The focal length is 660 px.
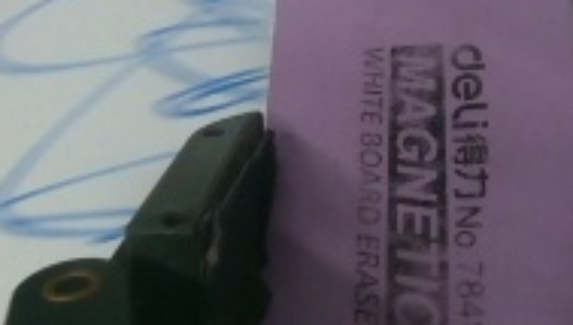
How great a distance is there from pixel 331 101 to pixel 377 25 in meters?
0.01

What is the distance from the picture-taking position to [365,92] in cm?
9.2

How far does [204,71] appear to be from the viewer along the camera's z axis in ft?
0.49

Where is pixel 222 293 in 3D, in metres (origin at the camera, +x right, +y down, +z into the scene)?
(-0.007, 0.014, 0.075)

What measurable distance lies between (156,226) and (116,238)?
73mm

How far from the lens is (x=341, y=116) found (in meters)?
0.09

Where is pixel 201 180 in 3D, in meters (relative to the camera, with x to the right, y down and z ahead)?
(-0.010, 0.002, 0.080)

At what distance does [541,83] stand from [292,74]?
0.04 metres

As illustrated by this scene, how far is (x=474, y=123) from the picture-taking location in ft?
0.28

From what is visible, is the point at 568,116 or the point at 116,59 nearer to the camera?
the point at 568,116

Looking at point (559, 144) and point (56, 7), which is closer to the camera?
point (559, 144)

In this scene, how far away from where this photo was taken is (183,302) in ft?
0.24

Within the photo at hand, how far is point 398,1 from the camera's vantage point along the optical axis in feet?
0.31

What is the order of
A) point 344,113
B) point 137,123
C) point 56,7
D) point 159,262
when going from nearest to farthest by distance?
1. point 159,262
2. point 344,113
3. point 137,123
4. point 56,7

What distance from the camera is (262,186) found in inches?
3.44

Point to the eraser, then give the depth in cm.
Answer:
[432, 211], 8.4 cm

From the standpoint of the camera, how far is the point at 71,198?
149 millimetres

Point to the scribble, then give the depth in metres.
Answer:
(119, 74), 0.158 metres
